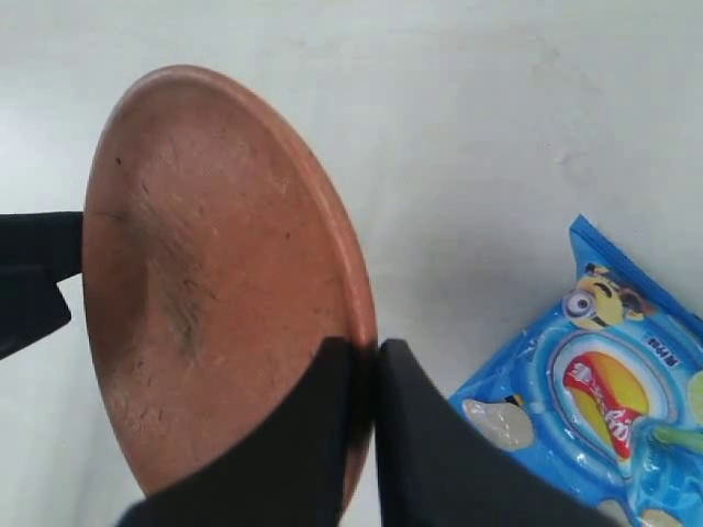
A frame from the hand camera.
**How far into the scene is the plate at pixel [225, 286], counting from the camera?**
Estimated at 6.4 in.

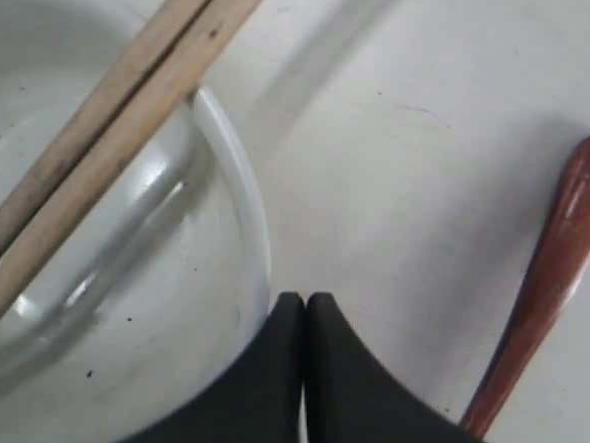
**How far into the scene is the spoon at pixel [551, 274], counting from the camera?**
Estimated at 5.7 in.

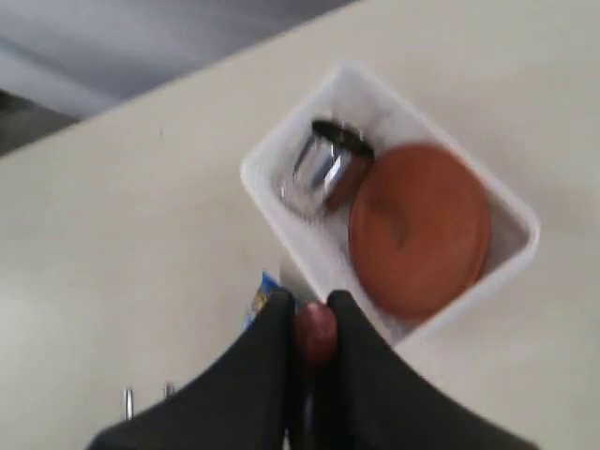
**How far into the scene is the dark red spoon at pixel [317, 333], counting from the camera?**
Estimated at 3.7 in.

